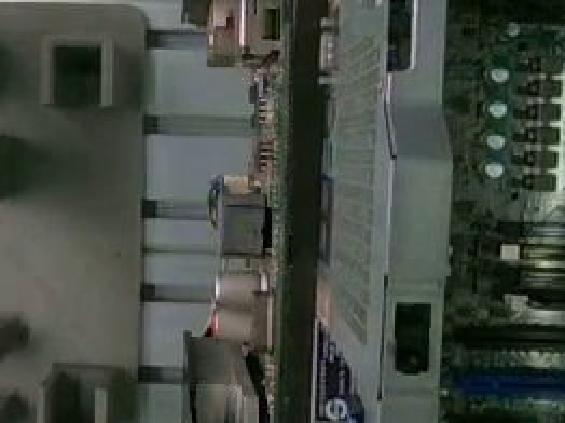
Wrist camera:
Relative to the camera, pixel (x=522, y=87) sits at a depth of 0.39 m.
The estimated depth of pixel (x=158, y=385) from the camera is 0.41 m.
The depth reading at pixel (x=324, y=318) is 0.36 m.
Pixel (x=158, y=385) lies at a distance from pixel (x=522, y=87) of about 0.22 m.
